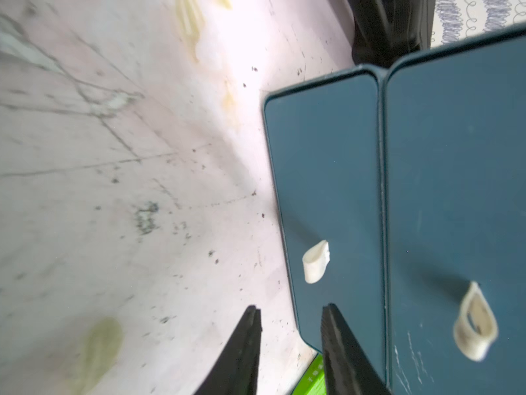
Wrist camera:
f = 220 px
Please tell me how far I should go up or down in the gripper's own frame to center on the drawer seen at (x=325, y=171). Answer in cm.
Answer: up by 4.3 centimetres
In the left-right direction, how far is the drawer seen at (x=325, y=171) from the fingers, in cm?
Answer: right by 1.8 centimetres
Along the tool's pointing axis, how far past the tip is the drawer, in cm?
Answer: around 5.1 centimetres
